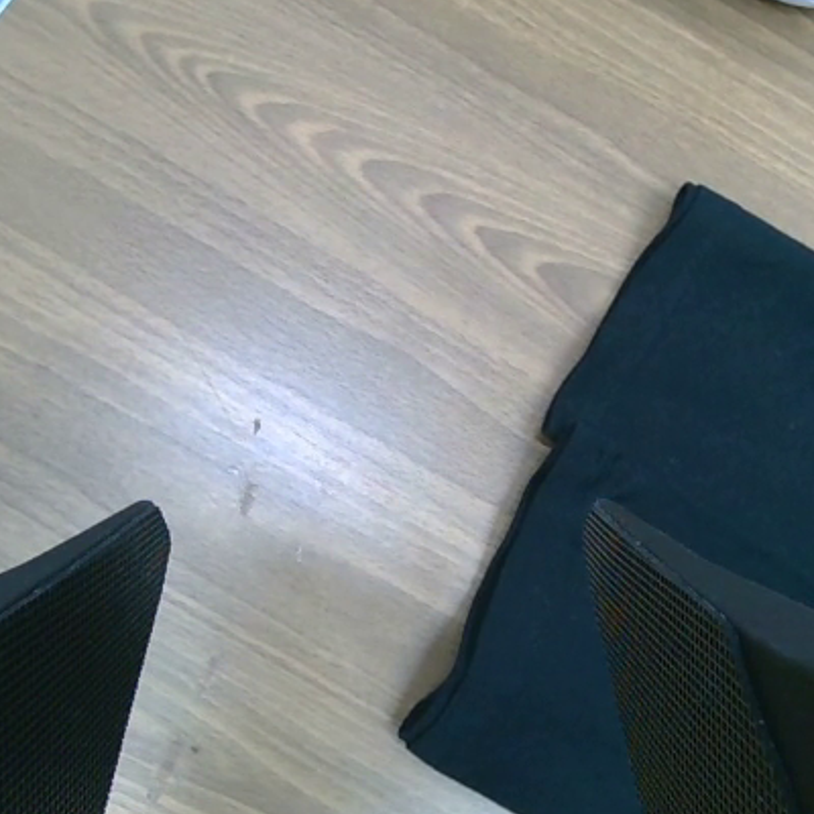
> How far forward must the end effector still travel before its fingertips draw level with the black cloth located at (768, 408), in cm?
about 11.8 cm
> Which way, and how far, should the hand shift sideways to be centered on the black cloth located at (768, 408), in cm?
14.8 cm to the right
